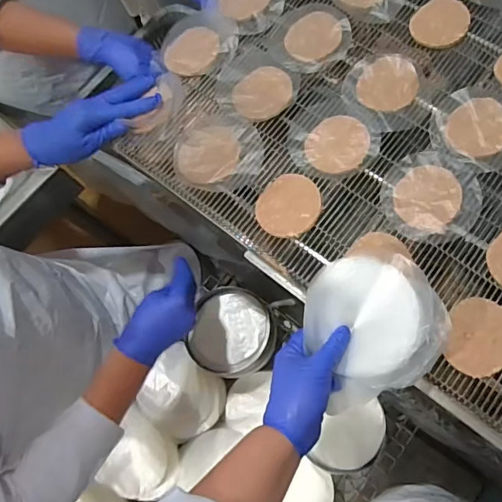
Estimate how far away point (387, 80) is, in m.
0.646
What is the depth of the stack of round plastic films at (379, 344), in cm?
48.4
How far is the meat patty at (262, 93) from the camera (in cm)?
66.0
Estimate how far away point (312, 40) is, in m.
0.680
